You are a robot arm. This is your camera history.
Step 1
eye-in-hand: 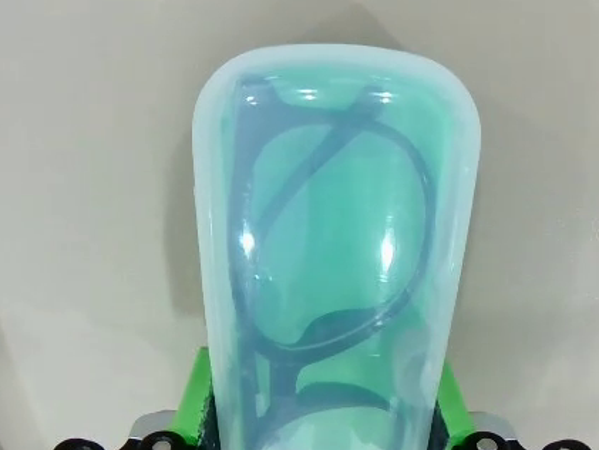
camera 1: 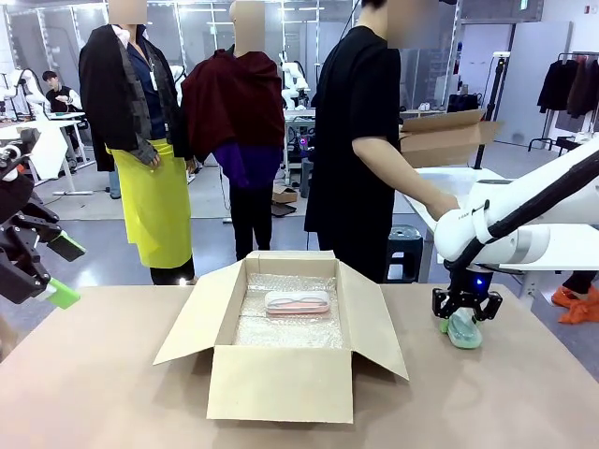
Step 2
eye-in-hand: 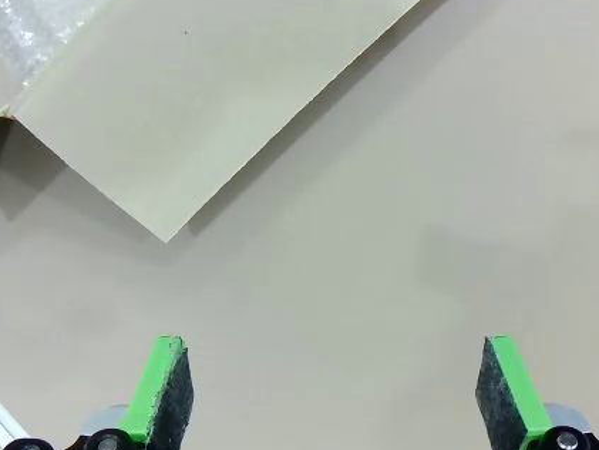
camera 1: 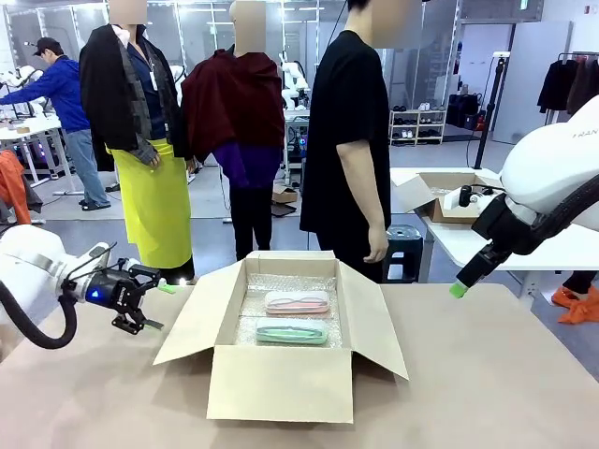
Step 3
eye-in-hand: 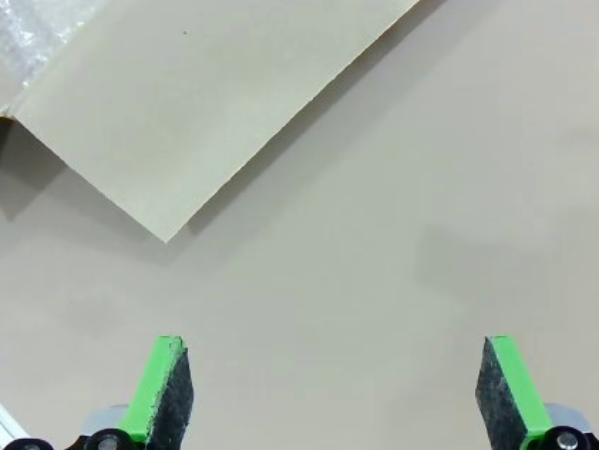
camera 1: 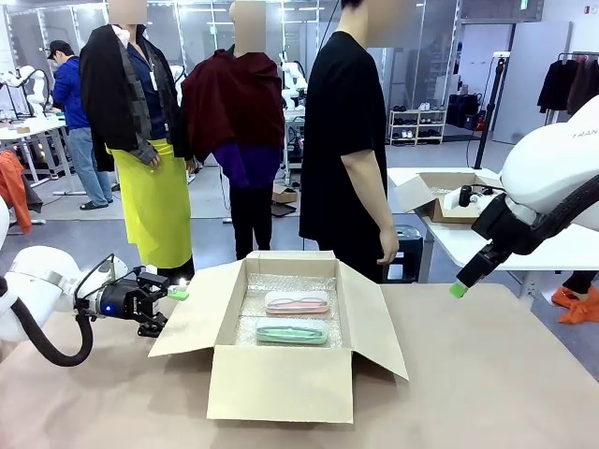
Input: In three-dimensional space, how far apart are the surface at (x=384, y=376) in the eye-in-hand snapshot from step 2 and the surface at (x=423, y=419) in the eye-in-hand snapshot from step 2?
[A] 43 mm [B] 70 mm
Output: A
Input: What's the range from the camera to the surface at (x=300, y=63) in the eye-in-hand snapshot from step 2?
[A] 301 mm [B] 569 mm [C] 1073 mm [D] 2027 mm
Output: A
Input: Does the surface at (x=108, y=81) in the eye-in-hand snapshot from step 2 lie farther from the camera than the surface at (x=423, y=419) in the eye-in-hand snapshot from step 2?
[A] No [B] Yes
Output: A
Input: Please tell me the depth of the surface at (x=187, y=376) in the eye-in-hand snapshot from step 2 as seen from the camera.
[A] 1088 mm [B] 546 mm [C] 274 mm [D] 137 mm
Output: D
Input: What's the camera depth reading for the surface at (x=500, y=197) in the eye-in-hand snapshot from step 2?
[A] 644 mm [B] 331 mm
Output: B
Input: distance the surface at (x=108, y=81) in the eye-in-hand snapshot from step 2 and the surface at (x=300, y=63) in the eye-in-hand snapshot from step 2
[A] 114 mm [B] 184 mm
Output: A
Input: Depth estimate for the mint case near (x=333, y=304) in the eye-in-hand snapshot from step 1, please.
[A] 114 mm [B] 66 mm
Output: A
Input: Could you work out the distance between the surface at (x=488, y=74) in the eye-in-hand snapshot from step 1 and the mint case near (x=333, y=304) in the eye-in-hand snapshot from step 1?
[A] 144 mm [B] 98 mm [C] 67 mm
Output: C
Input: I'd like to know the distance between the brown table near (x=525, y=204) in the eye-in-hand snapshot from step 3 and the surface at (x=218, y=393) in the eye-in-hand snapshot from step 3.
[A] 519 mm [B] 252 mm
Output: B
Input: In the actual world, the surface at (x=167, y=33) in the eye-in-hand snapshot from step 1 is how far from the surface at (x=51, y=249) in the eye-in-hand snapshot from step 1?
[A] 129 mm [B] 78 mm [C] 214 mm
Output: B
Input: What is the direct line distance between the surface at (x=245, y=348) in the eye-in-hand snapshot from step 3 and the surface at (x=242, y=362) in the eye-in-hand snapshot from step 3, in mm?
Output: 11 mm.
